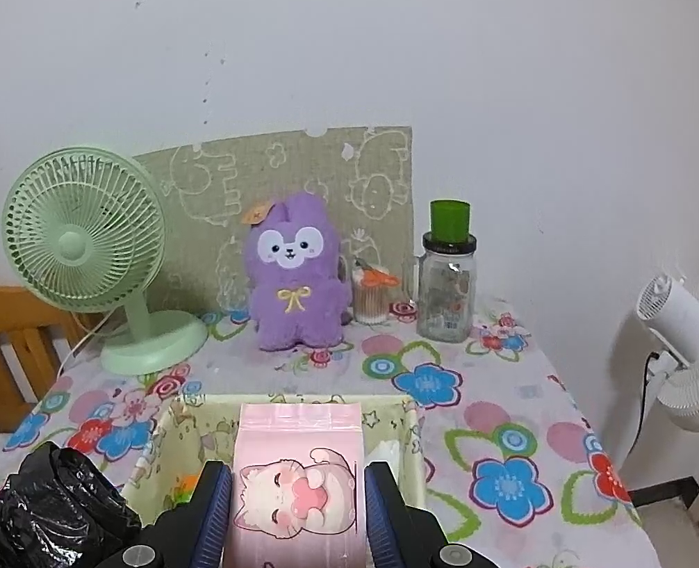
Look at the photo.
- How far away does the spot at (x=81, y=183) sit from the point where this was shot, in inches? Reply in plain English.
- The camera is separated from the spot at (x=81, y=183) by 15.9 in.
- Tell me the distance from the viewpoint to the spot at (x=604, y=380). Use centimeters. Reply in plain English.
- Looking through the camera, the spot at (x=604, y=380) is about 80.2 cm away.
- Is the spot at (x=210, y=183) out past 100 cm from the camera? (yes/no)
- No.
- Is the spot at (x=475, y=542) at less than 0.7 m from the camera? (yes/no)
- Yes.
